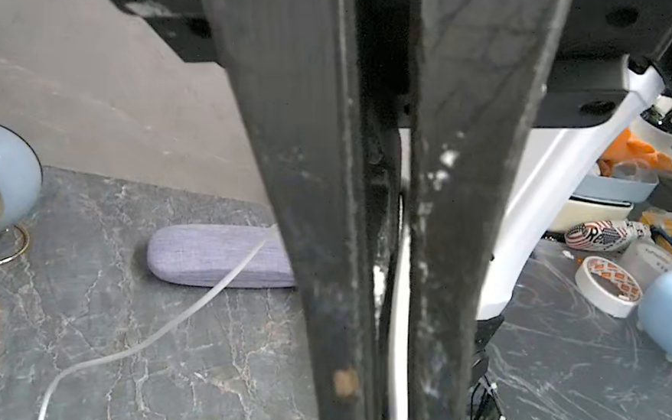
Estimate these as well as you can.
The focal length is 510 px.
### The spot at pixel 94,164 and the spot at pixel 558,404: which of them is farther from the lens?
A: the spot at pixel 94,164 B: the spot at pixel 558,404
A

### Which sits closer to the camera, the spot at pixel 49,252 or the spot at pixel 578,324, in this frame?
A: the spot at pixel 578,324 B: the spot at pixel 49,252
B

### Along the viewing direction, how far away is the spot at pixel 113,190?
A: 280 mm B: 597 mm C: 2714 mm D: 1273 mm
B

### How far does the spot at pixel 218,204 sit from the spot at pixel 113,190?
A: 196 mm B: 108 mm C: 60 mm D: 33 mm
B

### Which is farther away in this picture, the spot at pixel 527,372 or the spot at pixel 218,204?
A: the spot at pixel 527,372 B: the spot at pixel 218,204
B

